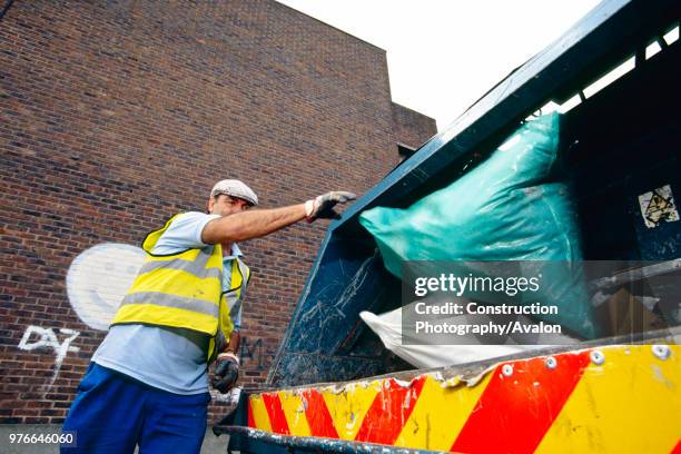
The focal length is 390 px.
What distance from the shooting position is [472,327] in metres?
1.30

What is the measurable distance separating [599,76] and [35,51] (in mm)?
5929

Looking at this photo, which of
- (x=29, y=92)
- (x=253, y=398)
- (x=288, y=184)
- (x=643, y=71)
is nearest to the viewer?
(x=643, y=71)

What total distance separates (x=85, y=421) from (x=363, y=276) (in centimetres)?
118

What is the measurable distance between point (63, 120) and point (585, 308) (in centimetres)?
544

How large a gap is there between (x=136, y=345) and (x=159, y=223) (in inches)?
140

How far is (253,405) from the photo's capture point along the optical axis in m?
1.54

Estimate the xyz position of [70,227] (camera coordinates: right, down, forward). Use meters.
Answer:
(-2.90, 0.01, 4.18)

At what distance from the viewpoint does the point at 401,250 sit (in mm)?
1392

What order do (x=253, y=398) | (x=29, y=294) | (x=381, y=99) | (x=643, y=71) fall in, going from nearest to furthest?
(x=643, y=71) → (x=253, y=398) → (x=29, y=294) → (x=381, y=99)

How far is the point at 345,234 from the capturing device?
1.81 metres

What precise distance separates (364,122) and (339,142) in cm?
85

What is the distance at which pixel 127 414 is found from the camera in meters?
1.38

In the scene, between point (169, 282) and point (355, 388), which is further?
point (169, 282)

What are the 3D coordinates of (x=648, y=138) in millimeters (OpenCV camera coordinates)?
(1070, -308, 1353)

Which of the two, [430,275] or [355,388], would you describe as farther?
[430,275]

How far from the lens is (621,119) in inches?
55.8

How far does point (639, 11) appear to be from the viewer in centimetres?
91

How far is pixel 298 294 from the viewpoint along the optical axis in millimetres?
5324

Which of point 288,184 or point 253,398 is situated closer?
point 253,398

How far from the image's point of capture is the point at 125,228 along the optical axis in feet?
14.6

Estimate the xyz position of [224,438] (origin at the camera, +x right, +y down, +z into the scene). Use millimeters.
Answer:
(-1179, 2150, 3943)

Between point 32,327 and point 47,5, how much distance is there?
13.5 feet
